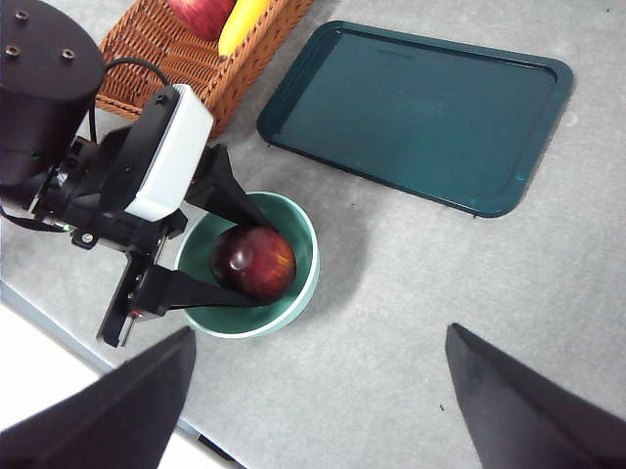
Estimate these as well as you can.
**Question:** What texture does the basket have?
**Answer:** Woven

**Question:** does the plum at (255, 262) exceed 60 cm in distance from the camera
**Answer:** No

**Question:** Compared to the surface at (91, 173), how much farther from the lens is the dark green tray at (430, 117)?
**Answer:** 16.1 cm

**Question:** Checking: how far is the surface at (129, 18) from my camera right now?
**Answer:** 50.8 cm

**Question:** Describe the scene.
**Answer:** A black robot gripper with a white part reaches in from the left and closes around a dark red fruit in a green bowl. An empty dark green tray lies nearby, and a brown basket at the top holds a red fruit and something yellow. Two blurry dark jaws show at the bottom edge.

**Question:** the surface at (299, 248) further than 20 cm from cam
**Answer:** Yes

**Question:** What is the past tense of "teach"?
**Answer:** Taught

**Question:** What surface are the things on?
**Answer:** A speckled grey surface

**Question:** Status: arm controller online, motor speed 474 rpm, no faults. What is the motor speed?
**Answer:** The motor speed is 474 rpm.

